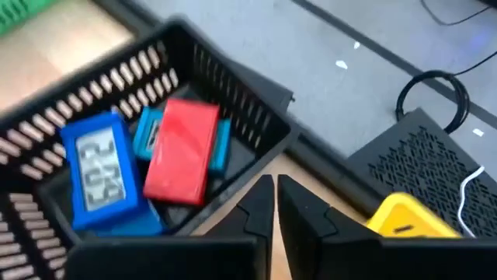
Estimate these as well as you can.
The length of the smooth red block at pixel column 175, row 181 is what in millimetres?
66mm

What does the smooth red block at pixel column 175, row 181 measure across in millimetres?
33mm

